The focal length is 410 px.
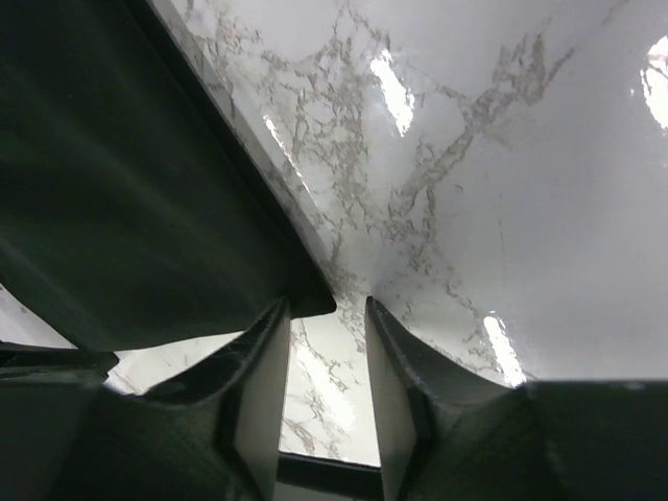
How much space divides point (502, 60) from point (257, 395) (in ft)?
0.29

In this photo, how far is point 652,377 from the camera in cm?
11.7

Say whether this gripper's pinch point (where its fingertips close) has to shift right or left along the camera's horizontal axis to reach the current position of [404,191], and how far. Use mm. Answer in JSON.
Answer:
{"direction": "right", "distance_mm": 23}

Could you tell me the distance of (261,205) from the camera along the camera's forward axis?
143mm

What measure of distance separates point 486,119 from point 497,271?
0.04 meters

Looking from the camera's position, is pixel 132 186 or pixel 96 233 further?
pixel 96 233

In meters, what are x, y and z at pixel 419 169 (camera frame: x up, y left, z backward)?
(0.023, -0.024, -0.114)

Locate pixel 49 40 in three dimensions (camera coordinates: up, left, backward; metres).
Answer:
(0.072, 0.096, -0.137)

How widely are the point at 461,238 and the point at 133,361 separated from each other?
10.26 inches

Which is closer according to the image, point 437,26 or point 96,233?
point 437,26

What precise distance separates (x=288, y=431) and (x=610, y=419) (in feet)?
0.76

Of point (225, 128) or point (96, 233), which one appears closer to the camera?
point (225, 128)

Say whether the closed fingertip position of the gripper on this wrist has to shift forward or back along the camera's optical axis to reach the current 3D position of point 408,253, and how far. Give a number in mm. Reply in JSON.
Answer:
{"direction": "back", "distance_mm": 18}

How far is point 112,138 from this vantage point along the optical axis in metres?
0.15

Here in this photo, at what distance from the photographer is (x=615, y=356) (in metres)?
0.12

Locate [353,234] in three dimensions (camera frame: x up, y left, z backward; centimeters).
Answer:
(0.6, -0.7, -13.7)

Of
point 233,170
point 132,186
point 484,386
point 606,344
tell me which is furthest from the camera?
point 132,186

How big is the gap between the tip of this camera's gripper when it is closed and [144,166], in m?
0.09

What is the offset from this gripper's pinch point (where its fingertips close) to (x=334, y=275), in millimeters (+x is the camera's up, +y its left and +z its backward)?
(12, -3, -2)

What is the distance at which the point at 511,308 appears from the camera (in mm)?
125

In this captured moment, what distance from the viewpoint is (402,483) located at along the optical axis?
72 millimetres

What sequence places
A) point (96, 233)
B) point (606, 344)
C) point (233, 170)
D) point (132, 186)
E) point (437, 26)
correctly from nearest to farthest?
point (437, 26), point (606, 344), point (233, 170), point (132, 186), point (96, 233)

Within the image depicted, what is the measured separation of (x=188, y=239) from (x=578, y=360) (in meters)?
0.15

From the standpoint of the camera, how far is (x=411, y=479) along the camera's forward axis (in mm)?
67

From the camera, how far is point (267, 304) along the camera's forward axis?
17.0 cm

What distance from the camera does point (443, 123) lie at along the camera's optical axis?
0.10 m

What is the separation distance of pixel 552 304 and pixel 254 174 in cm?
10.2
